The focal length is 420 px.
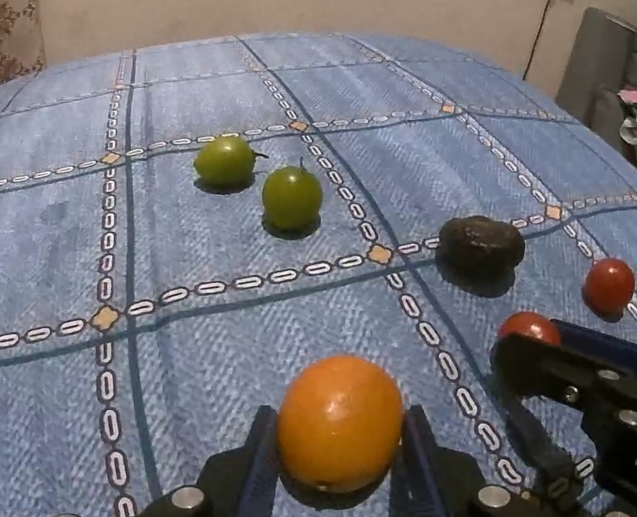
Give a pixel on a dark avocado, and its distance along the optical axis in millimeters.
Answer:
(481, 245), 175 millimeters

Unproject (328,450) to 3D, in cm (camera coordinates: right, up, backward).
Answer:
(0.2, -5.0, -10.2)

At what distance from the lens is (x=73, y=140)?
25.2cm

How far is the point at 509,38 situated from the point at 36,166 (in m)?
1.430

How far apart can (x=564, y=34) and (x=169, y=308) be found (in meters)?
1.637

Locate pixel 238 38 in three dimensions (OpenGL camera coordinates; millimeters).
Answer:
(-98, 271, -460)

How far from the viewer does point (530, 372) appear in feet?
0.420

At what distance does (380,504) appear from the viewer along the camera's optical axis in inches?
4.46

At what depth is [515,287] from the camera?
0.189 meters

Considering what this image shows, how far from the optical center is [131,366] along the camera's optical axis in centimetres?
14.1

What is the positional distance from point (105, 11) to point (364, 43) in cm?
79.7

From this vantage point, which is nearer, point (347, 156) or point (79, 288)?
point (79, 288)

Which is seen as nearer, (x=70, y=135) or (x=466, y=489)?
(x=466, y=489)

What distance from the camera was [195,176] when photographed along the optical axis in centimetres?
23.1

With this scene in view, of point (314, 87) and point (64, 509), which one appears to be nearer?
point (64, 509)

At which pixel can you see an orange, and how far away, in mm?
(340, 421), 104 mm

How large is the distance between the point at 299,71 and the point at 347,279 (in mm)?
258

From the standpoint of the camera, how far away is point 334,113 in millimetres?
300

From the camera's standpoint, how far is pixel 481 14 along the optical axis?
1108 millimetres
